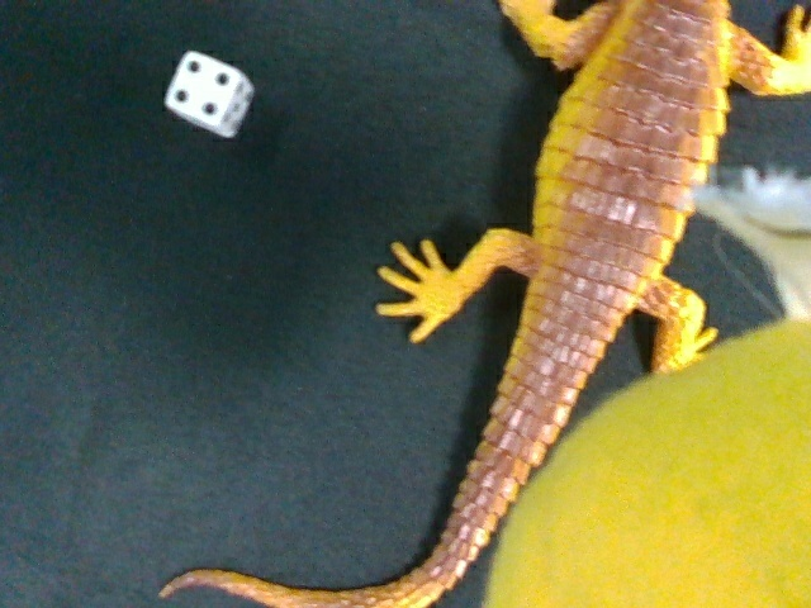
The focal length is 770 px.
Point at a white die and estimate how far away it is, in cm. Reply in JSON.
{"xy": [209, 94], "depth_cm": 20.5}
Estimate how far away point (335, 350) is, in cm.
22.0
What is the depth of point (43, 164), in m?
0.222
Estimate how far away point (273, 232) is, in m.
0.220
